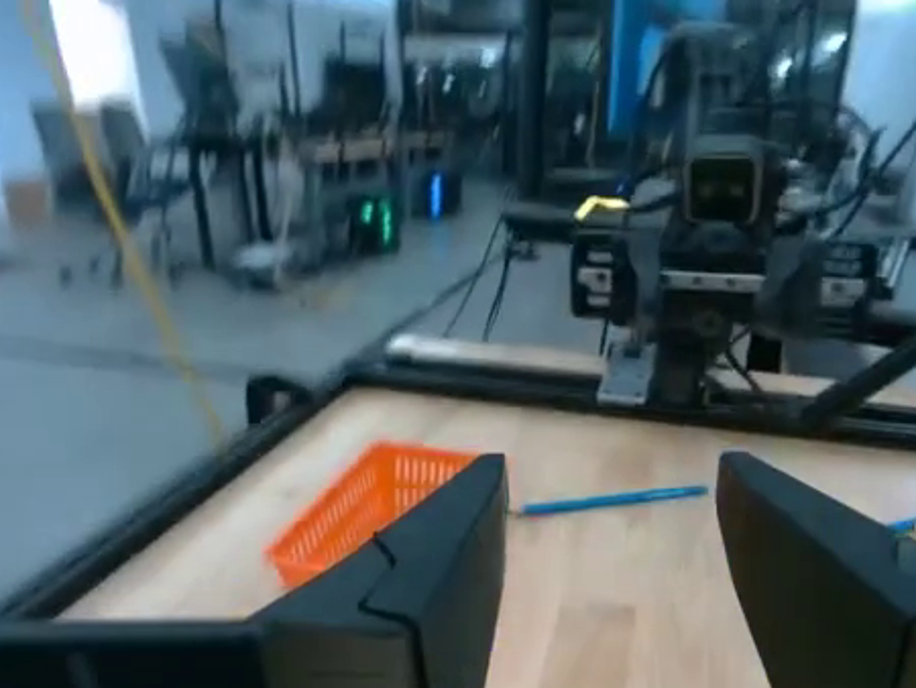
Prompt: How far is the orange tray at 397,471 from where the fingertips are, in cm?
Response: 42.6 cm.

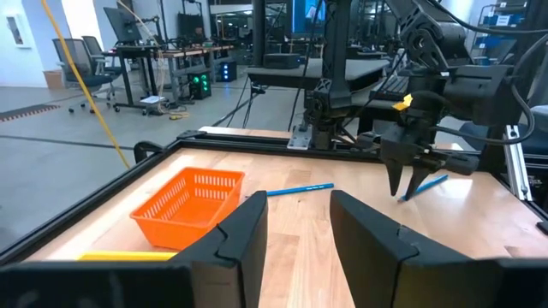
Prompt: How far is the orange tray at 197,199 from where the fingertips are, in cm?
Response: 41.0 cm.

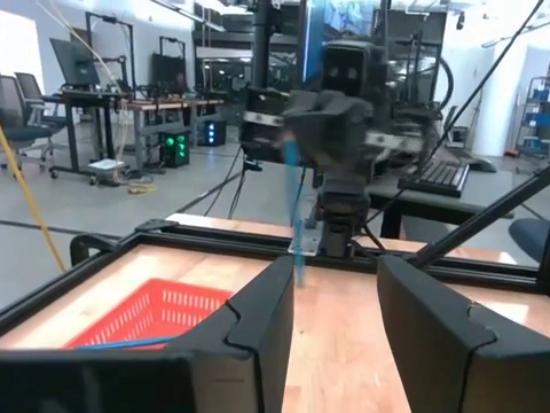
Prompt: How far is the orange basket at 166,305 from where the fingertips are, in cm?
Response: 40.3 cm.

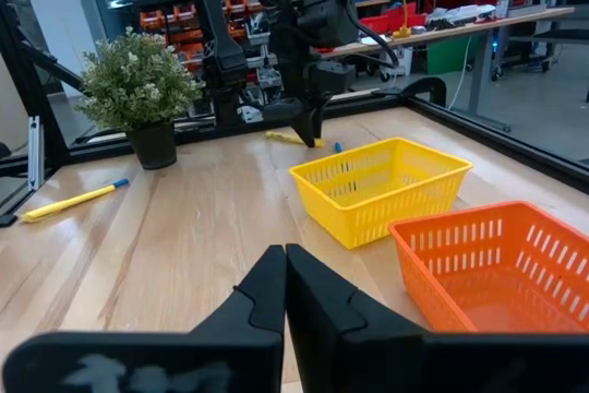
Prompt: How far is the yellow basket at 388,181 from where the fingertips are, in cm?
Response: 36.7 cm.

